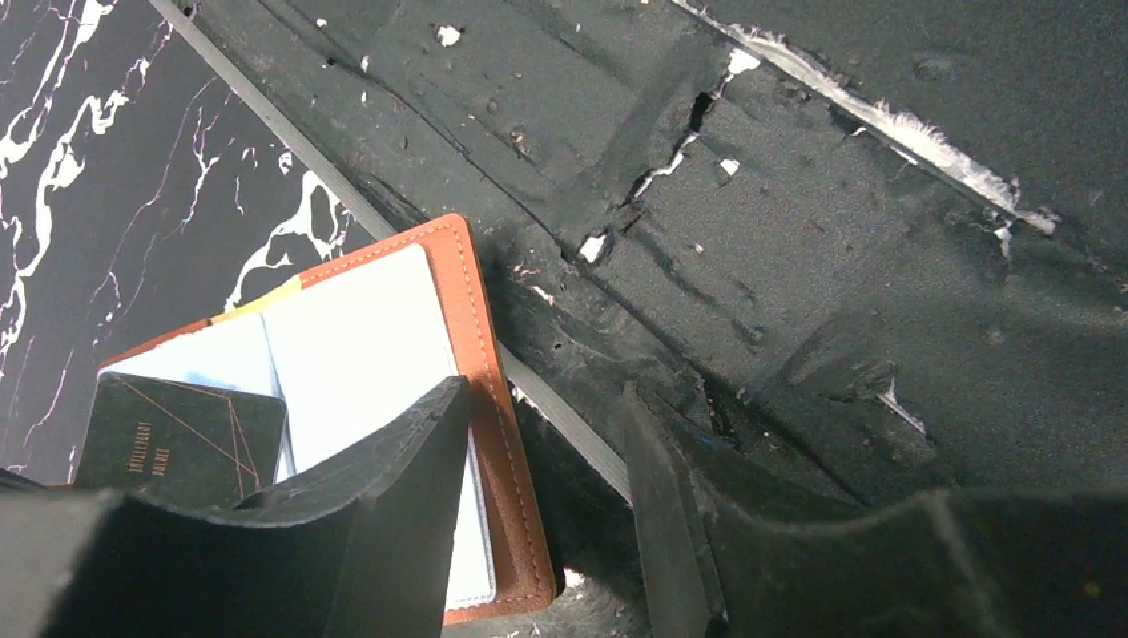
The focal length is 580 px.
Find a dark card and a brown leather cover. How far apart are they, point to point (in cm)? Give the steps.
Dark card: at (181, 439), depth ~ 16.6 cm
Brown leather cover: at (523, 570), depth ~ 13.9 cm
Offset in the image plane ~ 10.5 cm
Depth offset = 16.6 - 13.9 = 2.7 cm
Distance = sqrt(offset in the image plane**2 + depth offset**2) = sqrt(10.5**2 + 2.7**2) = 10.8 cm
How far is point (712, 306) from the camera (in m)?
0.133
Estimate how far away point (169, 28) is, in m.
0.213
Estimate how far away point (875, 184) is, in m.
0.118
